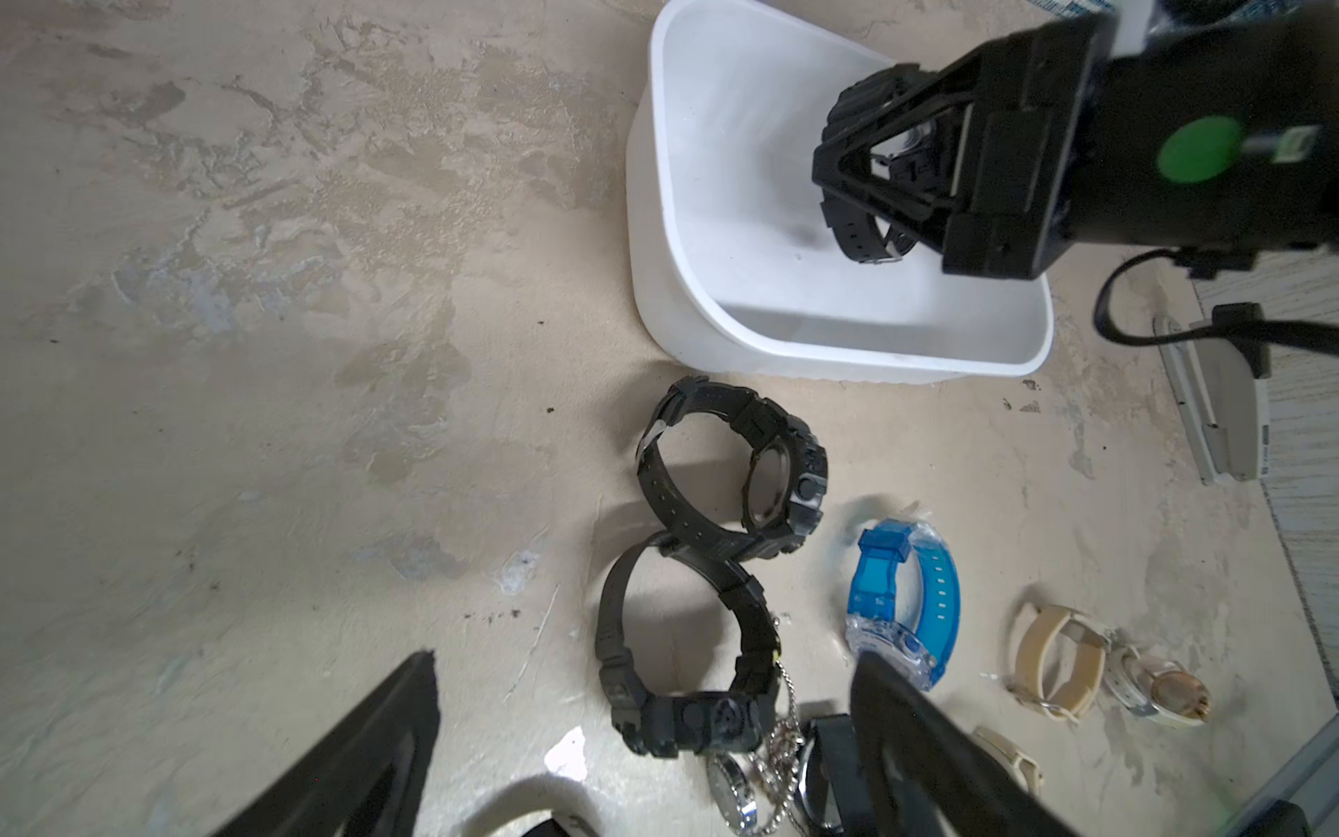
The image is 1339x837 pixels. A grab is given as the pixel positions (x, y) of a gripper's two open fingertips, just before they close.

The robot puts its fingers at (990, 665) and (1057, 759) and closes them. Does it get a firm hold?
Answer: No

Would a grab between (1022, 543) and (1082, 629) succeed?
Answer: No

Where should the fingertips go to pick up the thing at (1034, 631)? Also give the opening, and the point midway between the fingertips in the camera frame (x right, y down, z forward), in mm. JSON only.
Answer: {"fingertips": [[1043, 585], [1052, 739]], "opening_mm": 80, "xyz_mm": [244, 144, 284]}

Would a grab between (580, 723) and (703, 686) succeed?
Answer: No

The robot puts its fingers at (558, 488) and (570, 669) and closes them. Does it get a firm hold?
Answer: No

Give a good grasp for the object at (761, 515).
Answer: [[709, 479], [724, 645]]

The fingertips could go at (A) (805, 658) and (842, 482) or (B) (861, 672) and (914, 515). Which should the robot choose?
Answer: B

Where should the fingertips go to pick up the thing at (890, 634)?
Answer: [[897, 502], [900, 693]]

